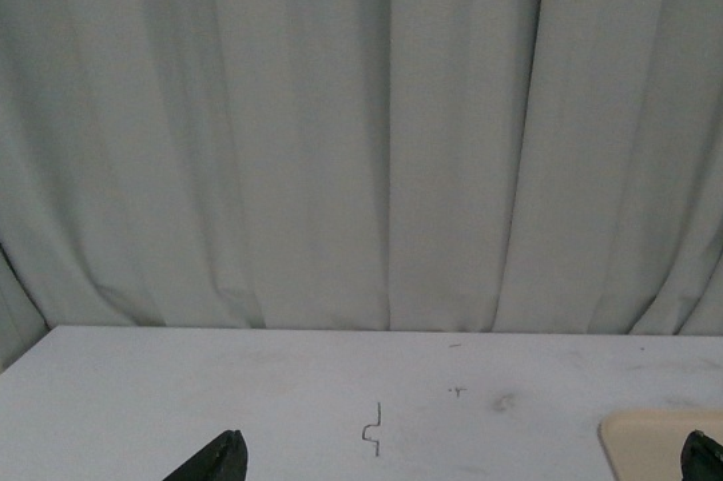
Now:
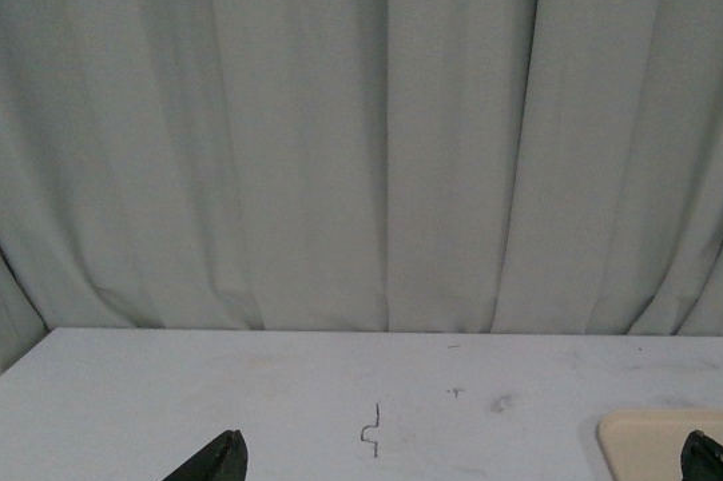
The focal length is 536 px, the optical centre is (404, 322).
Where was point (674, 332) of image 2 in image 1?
[676, 331]
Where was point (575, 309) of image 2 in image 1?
[577, 308]
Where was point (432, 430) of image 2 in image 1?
[433, 429]
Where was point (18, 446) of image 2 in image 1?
[18, 444]
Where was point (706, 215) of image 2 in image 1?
[709, 214]
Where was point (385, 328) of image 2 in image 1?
[387, 326]
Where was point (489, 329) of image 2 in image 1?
[491, 328]
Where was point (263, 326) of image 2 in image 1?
[265, 325]
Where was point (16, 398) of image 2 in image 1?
[17, 396]
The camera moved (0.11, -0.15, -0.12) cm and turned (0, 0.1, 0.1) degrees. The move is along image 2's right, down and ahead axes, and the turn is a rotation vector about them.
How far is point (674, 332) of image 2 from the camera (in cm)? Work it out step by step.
Same point in image 1: (676, 331)
Lens distortion: small
With the camera's turn undone = (676, 331) rotated by (0, -0.1, -0.1) degrees = (675, 331)
Parallax in x = 675 - 674 = 1 px, too small to triangulate
Estimated depth: about 61.1 cm
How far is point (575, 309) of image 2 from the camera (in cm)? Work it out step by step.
Same point in image 1: (577, 308)
Lens distortion: small
With the camera's turn undone = (577, 308) rotated by (0, -0.1, -0.1) degrees = (576, 308)
Parallax in x = 576 - 575 = 1 px, too small to triangulate
Estimated depth: about 58.6 cm
